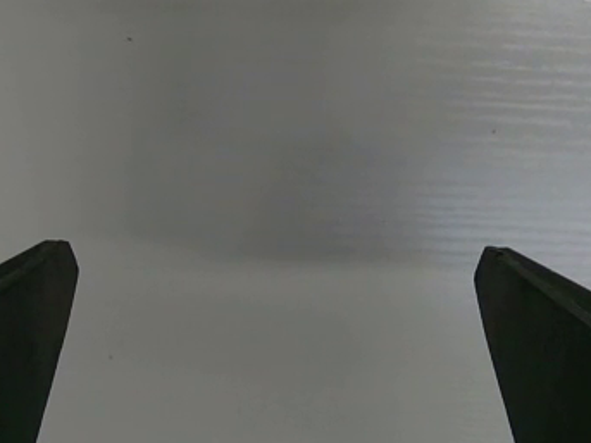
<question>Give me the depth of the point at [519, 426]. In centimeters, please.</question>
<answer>12.8 cm</answer>
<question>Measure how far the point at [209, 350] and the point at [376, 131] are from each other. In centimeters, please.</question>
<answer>11.5 cm</answer>
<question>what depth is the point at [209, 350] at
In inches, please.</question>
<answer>11.1 in</answer>
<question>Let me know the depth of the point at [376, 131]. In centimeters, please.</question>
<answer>23.4 cm</answer>
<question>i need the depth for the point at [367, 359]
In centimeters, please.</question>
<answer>27.4 cm</answer>
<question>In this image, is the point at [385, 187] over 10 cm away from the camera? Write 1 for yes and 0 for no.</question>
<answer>1</answer>
